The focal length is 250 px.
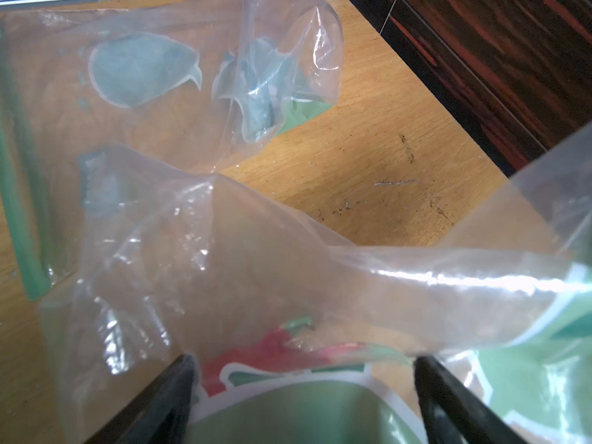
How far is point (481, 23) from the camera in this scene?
0.335m

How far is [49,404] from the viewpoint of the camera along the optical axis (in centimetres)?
14.8

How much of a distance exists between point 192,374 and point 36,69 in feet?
0.955

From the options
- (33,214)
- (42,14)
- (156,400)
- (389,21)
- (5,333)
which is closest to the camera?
(156,400)

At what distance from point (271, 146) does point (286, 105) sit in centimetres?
4.9

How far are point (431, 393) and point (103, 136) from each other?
0.273 meters

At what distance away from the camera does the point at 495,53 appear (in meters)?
0.336

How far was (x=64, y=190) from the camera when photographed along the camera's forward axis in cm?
19.2

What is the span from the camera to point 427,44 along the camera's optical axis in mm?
395

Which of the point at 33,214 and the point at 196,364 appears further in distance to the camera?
the point at 33,214

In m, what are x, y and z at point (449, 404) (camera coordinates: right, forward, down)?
(0.045, 0.072, 0.050)

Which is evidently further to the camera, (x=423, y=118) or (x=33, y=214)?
(x=423, y=118)

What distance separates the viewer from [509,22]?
31.3 centimetres

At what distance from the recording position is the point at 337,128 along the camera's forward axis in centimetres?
29.5

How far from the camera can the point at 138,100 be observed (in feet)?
0.753

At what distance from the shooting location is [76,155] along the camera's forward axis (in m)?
0.202

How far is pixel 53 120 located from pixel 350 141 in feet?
0.909

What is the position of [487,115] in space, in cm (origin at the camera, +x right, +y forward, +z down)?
(28.9, 37.2, -15.0)

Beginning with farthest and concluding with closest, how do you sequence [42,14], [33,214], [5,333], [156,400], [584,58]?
[584,58], [42,14], [33,214], [5,333], [156,400]

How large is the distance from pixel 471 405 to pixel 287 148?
0.780 feet

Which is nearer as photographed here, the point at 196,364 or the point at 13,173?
the point at 196,364

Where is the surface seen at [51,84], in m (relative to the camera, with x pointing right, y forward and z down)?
(-0.211, 0.218, -0.111)

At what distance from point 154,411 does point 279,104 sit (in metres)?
0.209
